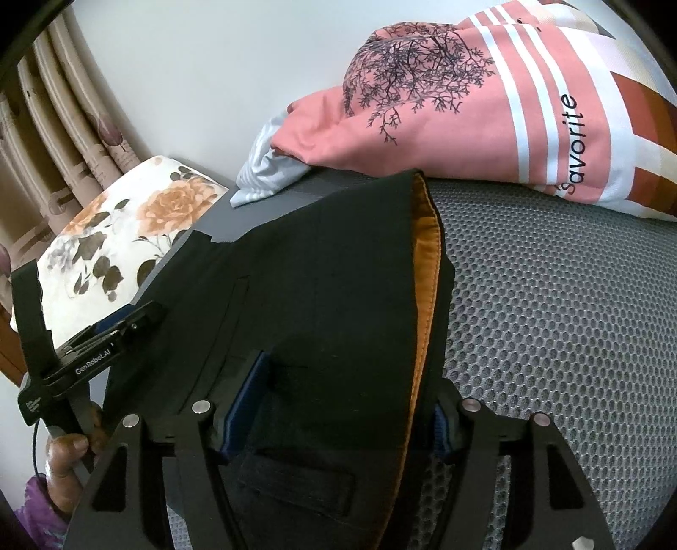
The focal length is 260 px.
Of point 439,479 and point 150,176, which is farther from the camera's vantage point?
point 150,176

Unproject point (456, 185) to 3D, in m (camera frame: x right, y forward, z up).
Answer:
(0.120, 0.225, 0.100)

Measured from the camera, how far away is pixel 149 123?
531 mm

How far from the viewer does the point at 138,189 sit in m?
0.478

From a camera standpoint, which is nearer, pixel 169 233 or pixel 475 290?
pixel 475 290

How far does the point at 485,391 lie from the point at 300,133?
346 millimetres

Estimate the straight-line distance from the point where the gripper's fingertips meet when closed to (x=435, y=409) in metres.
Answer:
0.063

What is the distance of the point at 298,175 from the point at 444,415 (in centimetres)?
36.7

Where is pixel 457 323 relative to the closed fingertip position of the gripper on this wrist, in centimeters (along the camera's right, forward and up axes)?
(7.2, 1.5, 1.4)

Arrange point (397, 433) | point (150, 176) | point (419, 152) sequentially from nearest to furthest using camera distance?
point (397, 433)
point (419, 152)
point (150, 176)

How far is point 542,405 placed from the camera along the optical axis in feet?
0.299

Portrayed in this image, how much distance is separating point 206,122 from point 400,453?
0.699m

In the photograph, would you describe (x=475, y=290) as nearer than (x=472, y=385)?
No

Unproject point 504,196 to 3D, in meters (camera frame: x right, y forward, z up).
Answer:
(0.153, 0.190, 0.082)

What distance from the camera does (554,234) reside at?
147mm

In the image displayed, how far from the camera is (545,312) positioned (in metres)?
0.120

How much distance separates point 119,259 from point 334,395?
20.92 inches

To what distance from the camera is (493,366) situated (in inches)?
4.72

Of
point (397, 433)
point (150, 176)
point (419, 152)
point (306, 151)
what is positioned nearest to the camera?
point (397, 433)

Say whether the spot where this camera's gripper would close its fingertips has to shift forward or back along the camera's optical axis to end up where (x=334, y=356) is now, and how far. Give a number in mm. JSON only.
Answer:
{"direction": "back", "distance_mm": 26}

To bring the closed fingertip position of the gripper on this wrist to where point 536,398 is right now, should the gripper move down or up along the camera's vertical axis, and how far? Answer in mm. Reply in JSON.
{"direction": "down", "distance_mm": 22}

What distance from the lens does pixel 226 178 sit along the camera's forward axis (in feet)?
2.027

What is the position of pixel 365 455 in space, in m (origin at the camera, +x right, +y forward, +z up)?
(0.010, 0.074, -0.057)

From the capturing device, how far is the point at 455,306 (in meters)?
0.151

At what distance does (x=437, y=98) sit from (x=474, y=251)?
14.4 centimetres

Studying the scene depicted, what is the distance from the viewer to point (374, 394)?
0.086 metres

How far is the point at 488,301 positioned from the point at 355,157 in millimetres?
199
